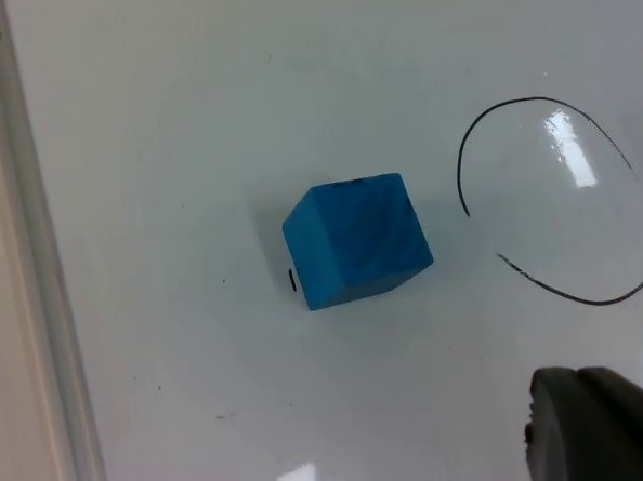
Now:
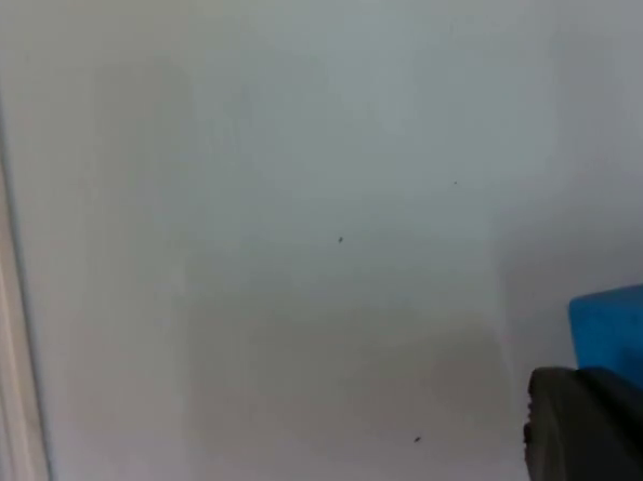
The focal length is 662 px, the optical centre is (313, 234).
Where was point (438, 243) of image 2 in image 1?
[225, 208]
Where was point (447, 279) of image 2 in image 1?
[230, 221]
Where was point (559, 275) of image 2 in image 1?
[278, 218]
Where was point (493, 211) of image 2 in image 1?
[247, 195]
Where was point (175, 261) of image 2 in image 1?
[114, 217]
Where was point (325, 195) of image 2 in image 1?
[175, 191]
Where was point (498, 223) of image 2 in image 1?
[250, 199]
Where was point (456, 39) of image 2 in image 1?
[224, 133]
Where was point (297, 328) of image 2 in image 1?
[168, 241]
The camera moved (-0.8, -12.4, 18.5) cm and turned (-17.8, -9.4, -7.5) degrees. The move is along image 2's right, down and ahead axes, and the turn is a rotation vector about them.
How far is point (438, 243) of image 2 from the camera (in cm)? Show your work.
Same point in image 1: (225, 208)
Lens distortion: small
With the camera's turn undone = (225, 208) rotated by (17.8, 9.4, 7.5) degrees = (351, -11)
Disparity in y = -11 − 243 = -254 px
Pixels from centre = -11 − 234 = -245 px
Depth = (focal length × move down − pixels from centre × move ahead) ÷ disparity = (662 × (-12.4) − (-245) × 18.5) ÷ (-254) = (-8208.8 − (-4532.5)) ÷ (-254) = -3676.3 ÷ (-254) = 14.5 cm
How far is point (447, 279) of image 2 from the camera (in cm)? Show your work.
Same point in image 1: (230, 221)
Lens distortion: small
With the camera's turn undone = (230, 221) rotated by (17.8, 9.4, 7.5) degrees = (355, 4)
Disparity in y = 4 − 279 = -275 px
Pixels from centre = 4 − 234 = -230 px
Depth = (focal length × move down − pixels from centre × move ahead) ÷ disparity = (662 × (-12.4) − (-230) × 18.5) ÷ (-275) = (-8208.8 − (-4255)) ÷ (-275) = -3953.8 ÷ (-275) = 14.4 cm
